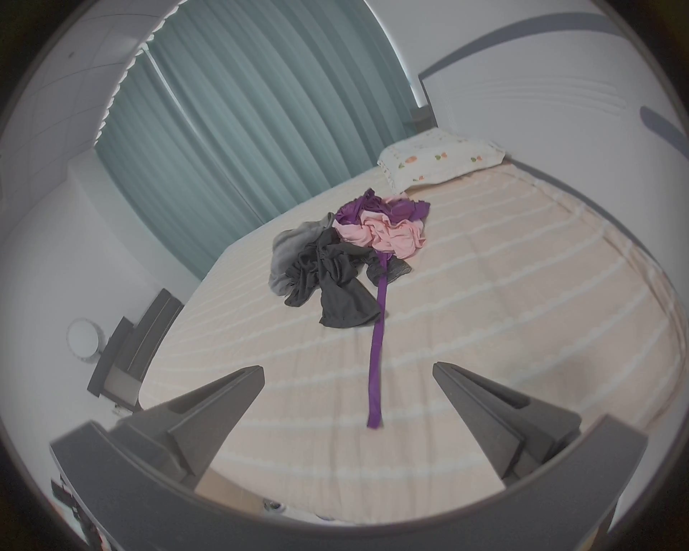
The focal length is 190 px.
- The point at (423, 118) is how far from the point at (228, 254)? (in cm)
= 176.8
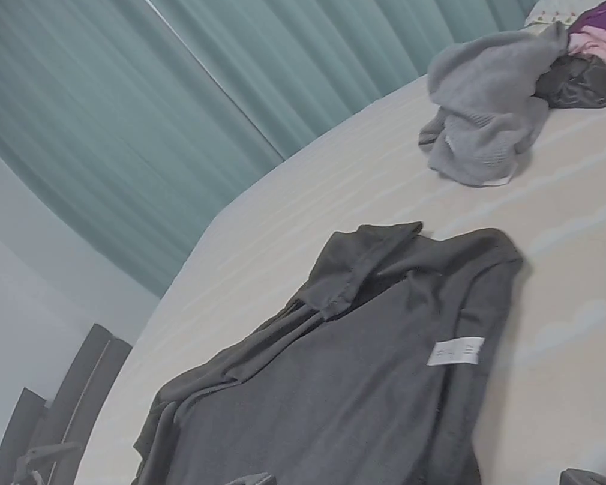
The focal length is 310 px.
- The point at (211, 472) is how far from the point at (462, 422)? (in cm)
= 25.8
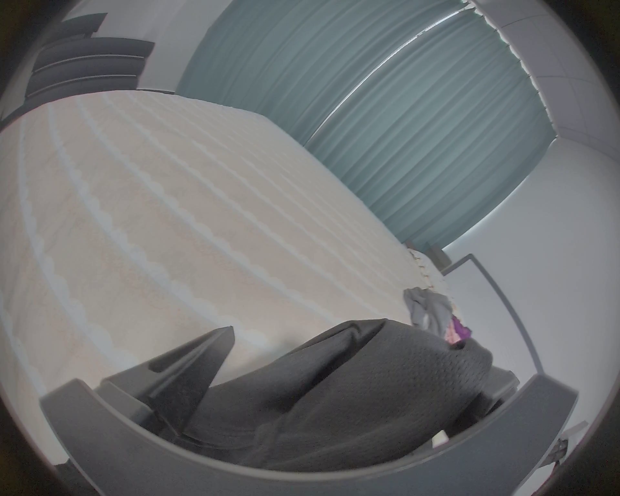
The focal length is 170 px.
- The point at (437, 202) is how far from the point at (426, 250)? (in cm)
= 53.3
